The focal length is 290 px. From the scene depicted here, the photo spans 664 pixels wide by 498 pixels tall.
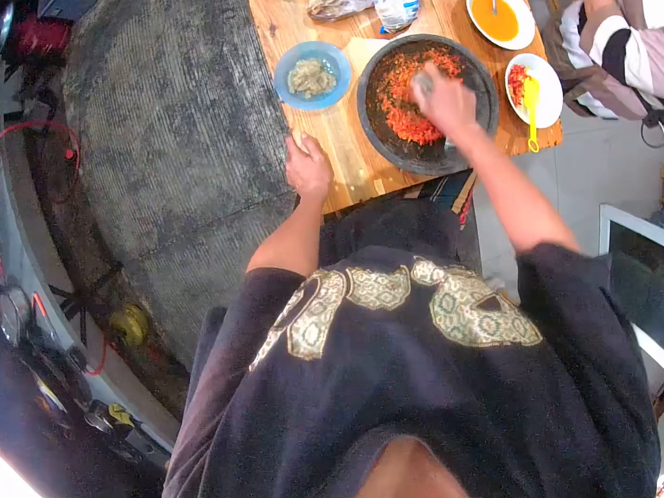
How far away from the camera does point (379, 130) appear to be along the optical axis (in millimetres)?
453

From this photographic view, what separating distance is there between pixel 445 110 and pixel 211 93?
1101 mm

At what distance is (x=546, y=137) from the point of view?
0.48 metres

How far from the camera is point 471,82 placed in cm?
42.5

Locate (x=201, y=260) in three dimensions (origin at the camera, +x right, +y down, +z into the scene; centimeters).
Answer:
(-66.9, 5.4, 137.6)

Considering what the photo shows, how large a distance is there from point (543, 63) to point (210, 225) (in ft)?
4.61

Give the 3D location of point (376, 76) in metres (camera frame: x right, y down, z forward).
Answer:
(0.065, -0.288, 0.417)

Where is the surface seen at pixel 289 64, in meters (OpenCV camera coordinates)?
(-0.085, -0.324, 0.433)

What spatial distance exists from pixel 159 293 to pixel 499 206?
165.9 cm

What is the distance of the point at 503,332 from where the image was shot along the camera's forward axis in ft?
0.53

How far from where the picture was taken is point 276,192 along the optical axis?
1.27 meters

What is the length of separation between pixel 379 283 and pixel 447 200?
16.31 inches

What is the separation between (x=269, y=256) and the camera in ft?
1.02

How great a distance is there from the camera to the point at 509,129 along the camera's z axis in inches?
19.25

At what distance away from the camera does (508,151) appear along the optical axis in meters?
0.50

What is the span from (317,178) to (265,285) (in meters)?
0.27

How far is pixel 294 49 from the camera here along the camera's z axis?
42.4cm
